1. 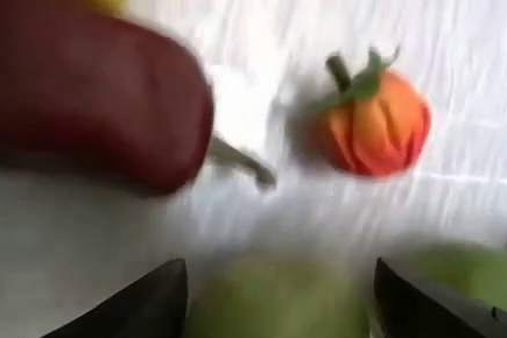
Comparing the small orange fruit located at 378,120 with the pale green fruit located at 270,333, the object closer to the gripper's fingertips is the pale green fruit.
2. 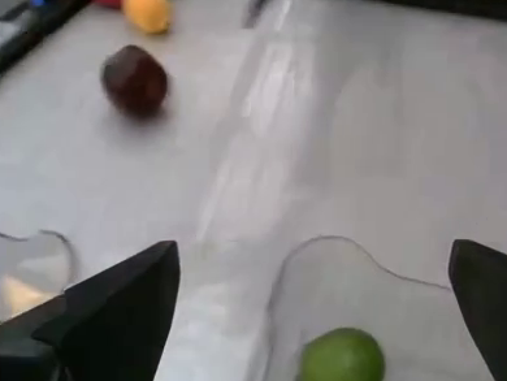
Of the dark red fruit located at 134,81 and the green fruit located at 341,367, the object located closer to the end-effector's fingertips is the green fruit.
